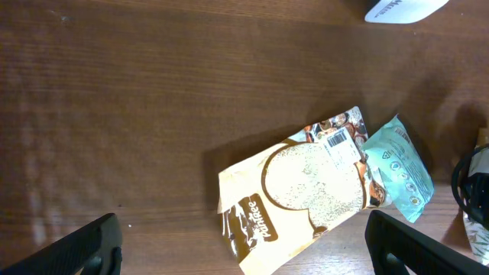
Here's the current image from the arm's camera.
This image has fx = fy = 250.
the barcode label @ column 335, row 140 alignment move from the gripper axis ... 5 inches to the right, then 3 inches down.
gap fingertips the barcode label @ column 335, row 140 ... 11 inches.
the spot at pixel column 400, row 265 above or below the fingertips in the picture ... Below.
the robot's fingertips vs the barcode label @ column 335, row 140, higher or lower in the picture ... Lower.
